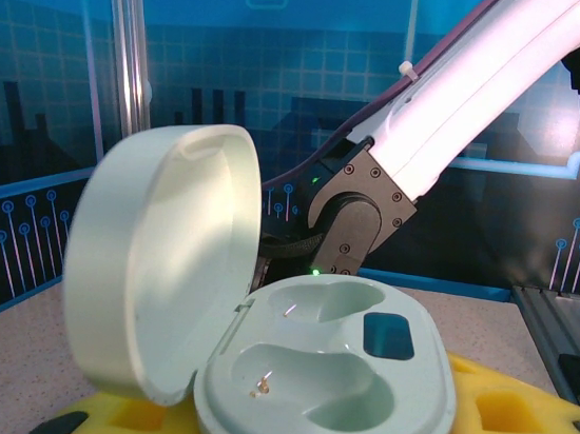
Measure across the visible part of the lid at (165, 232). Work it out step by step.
Physical size ≈ 4.7 cm
Edges: (131, 396), (188, 126)
Apparent size = √((188 − 131)² + (396 − 126)²) = 276 px
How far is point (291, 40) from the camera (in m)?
0.696
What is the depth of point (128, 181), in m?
0.063
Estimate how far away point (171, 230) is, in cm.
8.5
